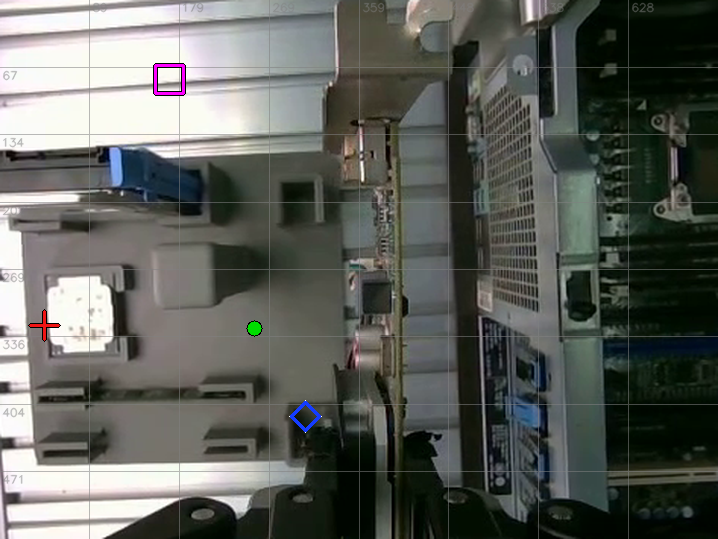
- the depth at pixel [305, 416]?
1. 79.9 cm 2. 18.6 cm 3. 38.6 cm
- 3
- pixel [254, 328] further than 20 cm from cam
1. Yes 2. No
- 1
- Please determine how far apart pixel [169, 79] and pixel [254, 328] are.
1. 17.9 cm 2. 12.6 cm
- 1
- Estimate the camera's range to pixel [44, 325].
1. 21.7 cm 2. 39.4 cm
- 2
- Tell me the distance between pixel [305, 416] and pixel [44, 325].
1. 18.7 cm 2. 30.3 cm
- 1
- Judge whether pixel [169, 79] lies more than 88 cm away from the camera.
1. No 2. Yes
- 1
